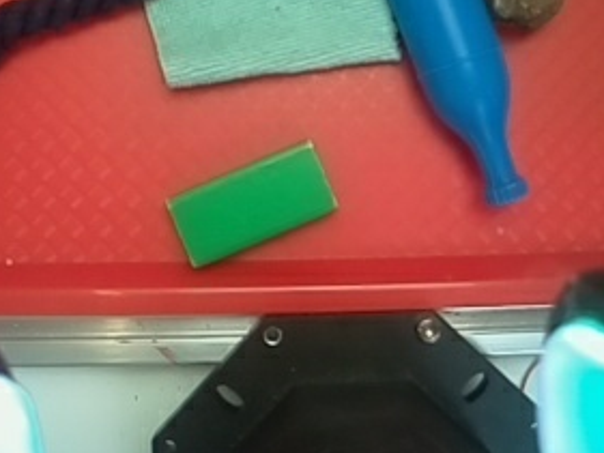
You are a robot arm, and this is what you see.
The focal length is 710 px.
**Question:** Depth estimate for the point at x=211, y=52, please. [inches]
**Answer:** The depth is 10.7 in.

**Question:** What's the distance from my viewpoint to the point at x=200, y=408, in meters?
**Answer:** 0.279 m or so.

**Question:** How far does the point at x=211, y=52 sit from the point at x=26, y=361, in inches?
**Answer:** roughly 5.6 in

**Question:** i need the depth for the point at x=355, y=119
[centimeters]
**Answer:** Estimated at 28.1 cm.

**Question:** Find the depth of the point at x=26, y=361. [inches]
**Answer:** Roughly 11.2 in.

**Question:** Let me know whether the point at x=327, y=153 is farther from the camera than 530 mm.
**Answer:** no

